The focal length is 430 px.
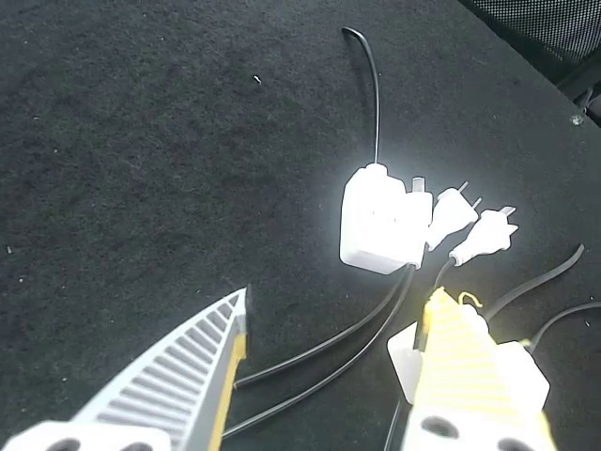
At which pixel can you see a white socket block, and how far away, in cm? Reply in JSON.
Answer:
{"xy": [380, 220], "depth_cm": 20.5}

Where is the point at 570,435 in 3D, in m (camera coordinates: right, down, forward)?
(0.144, 0.110, 0.217)

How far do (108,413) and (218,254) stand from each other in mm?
116

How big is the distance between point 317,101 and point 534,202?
0.535 feet

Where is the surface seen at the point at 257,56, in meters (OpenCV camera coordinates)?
(-0.019, -0.097, 0.254)

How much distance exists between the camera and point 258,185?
215mm

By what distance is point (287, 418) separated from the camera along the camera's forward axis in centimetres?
17.1

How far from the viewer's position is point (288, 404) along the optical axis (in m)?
0.172

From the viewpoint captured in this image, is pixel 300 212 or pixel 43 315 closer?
pixel 43 315

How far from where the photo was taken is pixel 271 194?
0.215 m

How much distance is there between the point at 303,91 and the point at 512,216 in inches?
6.08

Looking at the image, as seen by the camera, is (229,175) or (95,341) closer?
(95,341)

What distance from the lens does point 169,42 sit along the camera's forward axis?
23.5 centimetres

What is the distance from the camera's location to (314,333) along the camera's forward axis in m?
0.190

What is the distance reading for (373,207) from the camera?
207mm

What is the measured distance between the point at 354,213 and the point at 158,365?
0.435 ft

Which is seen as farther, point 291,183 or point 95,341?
point 291,183

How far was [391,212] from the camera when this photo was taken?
0.210 meters
